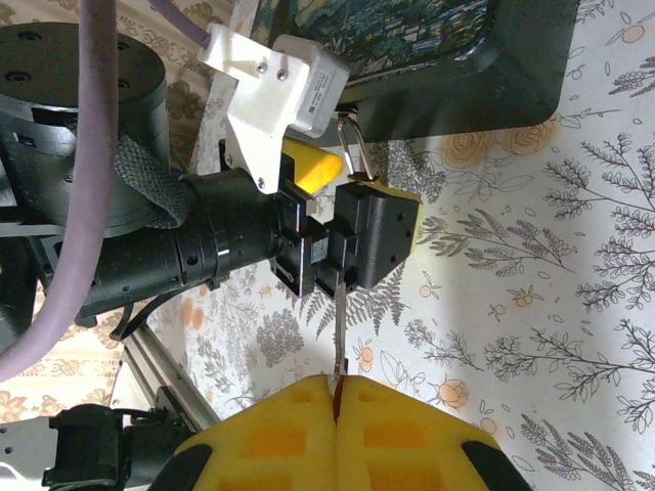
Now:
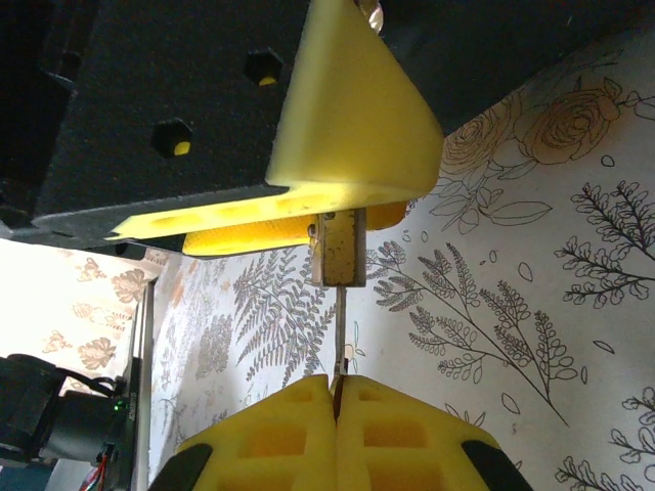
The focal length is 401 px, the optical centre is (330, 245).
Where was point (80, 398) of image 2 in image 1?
[140, 429]
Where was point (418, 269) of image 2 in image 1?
[459, 228]
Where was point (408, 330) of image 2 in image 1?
[467, 263]
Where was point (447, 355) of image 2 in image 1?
[499, 266]
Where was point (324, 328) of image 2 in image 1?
[398, 284]
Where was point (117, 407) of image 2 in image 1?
[176, 427]
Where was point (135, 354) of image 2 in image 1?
[156, 385]
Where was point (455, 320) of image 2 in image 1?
[497, 247]
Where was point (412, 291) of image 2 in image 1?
[461, 240]
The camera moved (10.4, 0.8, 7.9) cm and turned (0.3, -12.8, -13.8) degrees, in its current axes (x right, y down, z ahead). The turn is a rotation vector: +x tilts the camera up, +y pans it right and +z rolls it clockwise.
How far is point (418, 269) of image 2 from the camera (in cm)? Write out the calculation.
Same point in image 1: (459, 228)
Lens distortion: small
With the camera's turn undone = (459, 228) rotated by (-0.3, 12.8, 13.8) degrees = (567, 275)
Shift in x = 567 − 418 = 149 px
Pixels from centre = 567 − 330 = 237 px
Depth = (focal length × move right − pixels from centre × move ahead) / shift = (401 × 10.4 − 237 × 7.9) / 149 = (4170.4 − 1872.3) / 149 = 2298.1 / 149 = 15.4 cm
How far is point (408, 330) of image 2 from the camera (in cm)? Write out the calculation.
Same point in image 1: (467, 263)
Lens distortion: small
With the camera's turn undone = (467, 263) rotated by (-0.3, 12.8, 13.8) degrees = (567, 314)
Shift in x = 567 − 408 = 159 px
Pixels from centre = 567 − 330 = 237 px
Depth = (focal length × move right − pixels from centre × move ahead) / shift = (401 × 10.4 − 237 × 7.9) / 159 = (4170.4 − 1872.3) / 159 = 2298.1 / 159 = 14.5 cm
